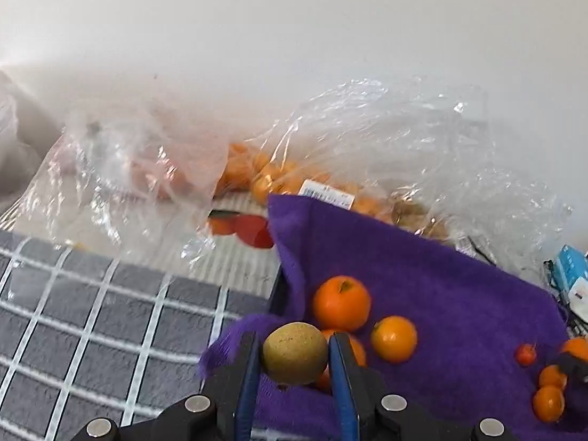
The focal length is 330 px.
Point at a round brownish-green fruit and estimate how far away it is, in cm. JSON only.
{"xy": [295, 353], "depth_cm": 10.9}
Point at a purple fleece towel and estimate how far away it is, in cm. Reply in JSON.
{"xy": [433, 293], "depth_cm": 30.5}
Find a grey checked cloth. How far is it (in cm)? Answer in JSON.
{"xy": [33, 314], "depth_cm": 16.8}
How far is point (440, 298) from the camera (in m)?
0.302
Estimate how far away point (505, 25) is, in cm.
28.7
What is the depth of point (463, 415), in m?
0.202
